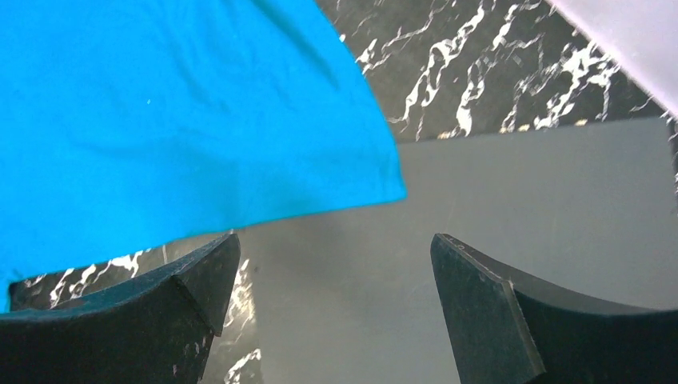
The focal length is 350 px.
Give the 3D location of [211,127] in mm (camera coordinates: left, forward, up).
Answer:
(125, 337, 66)

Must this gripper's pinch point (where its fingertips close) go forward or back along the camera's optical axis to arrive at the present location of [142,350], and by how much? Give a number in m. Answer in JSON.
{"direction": "back", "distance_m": 0.073}

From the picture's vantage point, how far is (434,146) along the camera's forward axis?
1.077ft

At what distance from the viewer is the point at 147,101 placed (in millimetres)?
337

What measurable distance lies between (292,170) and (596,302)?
0.871 feet

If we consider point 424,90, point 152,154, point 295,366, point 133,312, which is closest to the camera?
point 133,312

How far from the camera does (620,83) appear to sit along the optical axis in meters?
0.40

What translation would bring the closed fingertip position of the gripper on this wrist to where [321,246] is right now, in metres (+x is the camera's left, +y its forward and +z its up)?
(0.009, 0.165, -0.028)

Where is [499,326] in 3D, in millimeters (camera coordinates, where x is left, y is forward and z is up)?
(-40, 87, -33)

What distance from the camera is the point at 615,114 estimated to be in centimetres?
40.1

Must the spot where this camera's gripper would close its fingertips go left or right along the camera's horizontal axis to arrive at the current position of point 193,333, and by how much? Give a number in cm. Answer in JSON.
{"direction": "left", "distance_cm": 3.6}

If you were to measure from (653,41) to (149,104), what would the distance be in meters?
0.53

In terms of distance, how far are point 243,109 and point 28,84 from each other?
201 mm

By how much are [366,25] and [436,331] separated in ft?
1.05

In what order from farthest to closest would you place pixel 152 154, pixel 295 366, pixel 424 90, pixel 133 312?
pixel 424 90 → pixel 152 154 → pixel 295 366 → pixel 133 312

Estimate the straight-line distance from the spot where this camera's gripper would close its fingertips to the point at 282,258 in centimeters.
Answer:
17.1

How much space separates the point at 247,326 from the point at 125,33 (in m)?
0.31

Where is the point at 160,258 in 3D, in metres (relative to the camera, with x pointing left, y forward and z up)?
(0.176, 0.339, -0.062)

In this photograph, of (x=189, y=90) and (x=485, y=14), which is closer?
(x=189, y=90)

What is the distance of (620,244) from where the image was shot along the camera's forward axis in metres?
0.35

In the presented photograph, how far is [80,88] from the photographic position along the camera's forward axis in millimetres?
329

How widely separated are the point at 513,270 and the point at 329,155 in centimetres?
24.3

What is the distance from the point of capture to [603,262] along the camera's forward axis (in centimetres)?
34.6

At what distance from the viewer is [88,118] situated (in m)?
0.33

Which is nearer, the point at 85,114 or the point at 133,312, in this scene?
the point at 133,312

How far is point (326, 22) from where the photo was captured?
34.6 cm
